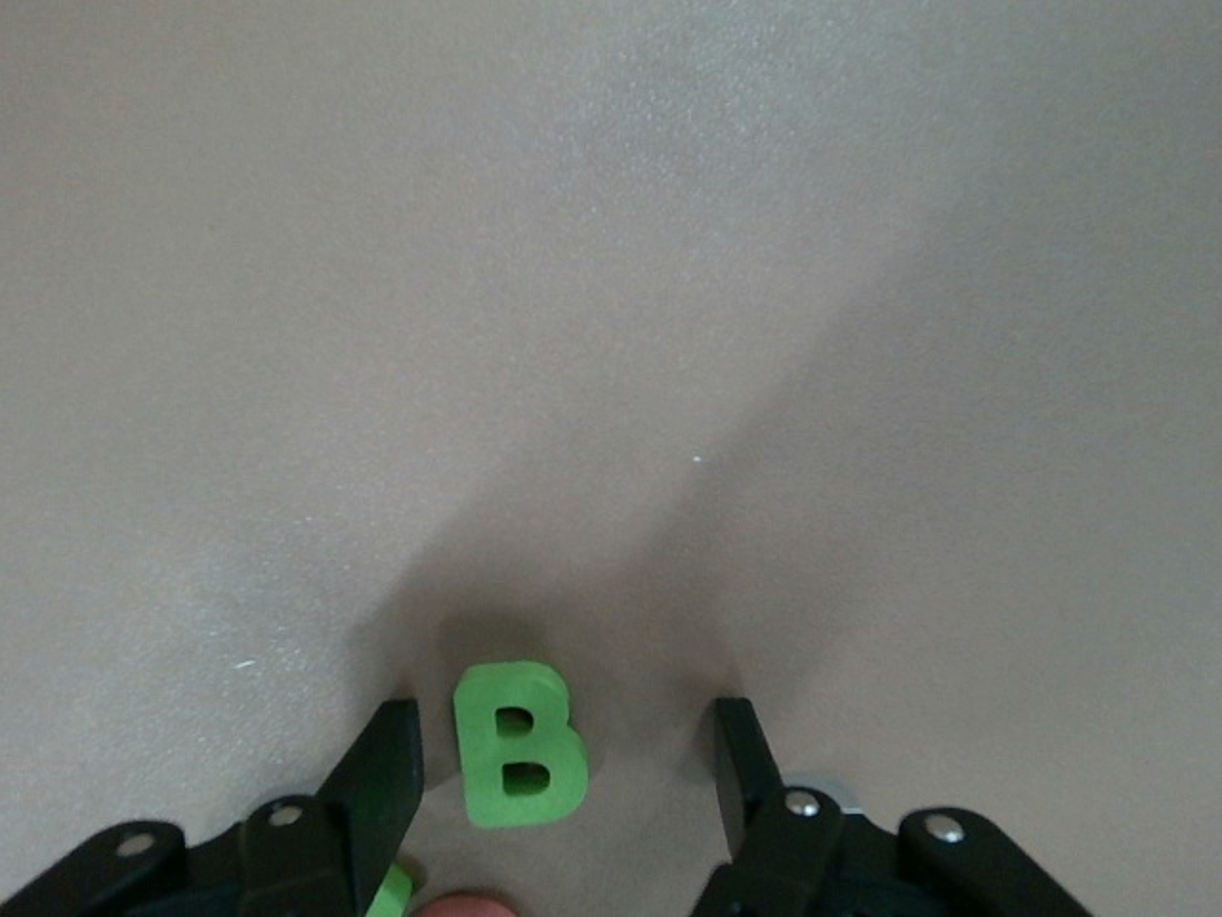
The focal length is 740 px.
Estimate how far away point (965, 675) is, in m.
0.15
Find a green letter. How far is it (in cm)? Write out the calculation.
Position in the image: (520, 746)
Edges: (511, 663), (531, 824)
Size in the image = √((531 − 511)² + (824 − 663)²) = 162 px
Actual size ≈ 3.4 cm
Depth = focal length × actual size / size in the image = 740 × 3.4 / 162 = 15.5 cm
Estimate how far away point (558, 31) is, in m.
0.14
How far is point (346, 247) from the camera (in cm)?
14.3
